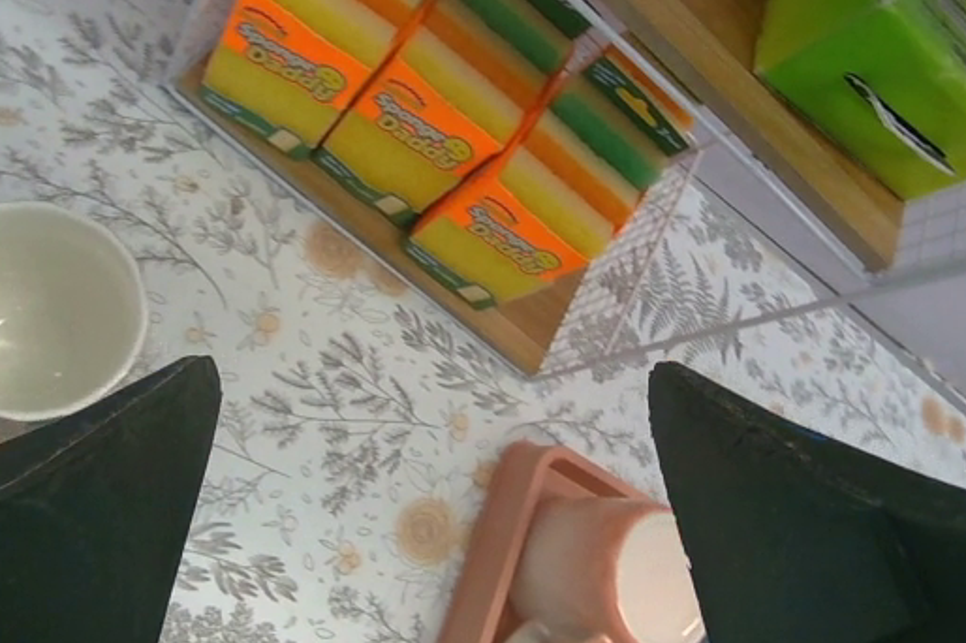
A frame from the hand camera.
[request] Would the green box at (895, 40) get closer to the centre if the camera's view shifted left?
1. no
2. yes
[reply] 1
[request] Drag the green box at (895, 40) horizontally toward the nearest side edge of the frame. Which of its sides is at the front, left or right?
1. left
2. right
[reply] 2
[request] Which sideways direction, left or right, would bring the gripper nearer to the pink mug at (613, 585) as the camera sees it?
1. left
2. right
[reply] 2
